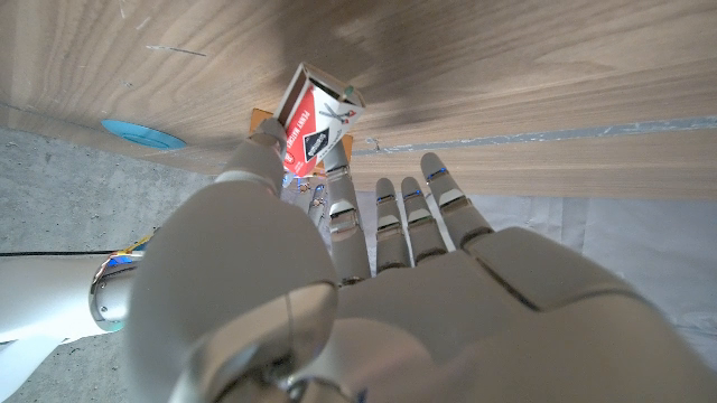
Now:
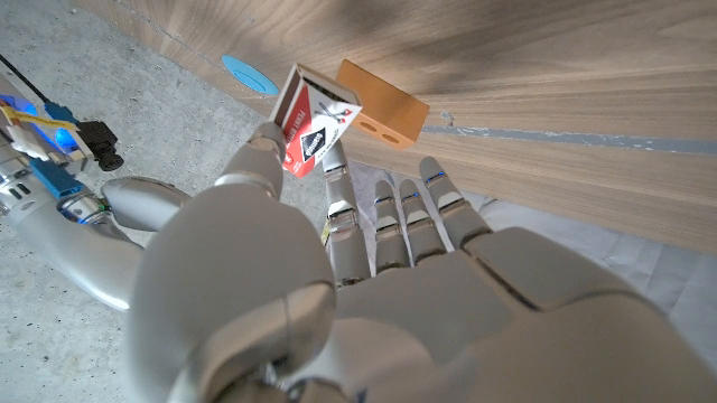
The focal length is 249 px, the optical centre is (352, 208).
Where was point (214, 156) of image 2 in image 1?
[122, 229]
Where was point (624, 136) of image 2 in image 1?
[522, 133]
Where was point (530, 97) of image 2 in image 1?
[442, 117]
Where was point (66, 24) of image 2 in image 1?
out of view
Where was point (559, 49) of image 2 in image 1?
[459, 79]
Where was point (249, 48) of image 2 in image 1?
[134, 110]
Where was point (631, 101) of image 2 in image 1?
[523, 109]
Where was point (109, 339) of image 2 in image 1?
out of view
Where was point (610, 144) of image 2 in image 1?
[513, 141]
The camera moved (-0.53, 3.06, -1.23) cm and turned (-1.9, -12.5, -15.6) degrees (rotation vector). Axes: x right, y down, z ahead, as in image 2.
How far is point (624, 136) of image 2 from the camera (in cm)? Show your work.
Match in image 1: (522, 133)
Lens distortion: small
Without the rotation = (522, 133) rotated by (1.9, 12.5, 15.6) degrees = (639, 175)
Disparity in y = 175 - 136 = 39 px
Pixels from centre = 175 - 208 = -33 px
Depth = (focal length * move down - pixels from centre * move ahead) / disparity = (249 * 3.06 - (-33) * (-1.23)) / 39 = (761.94 - 40.59) / 39 = 721.35 / 39 = 18.5 cm
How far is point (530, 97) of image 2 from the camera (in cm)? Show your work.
Match in image 1: (442, 117)
Lens distortion: small, but non-square pixels can throw off triangulation
Depth by eye: about 18.5 cm
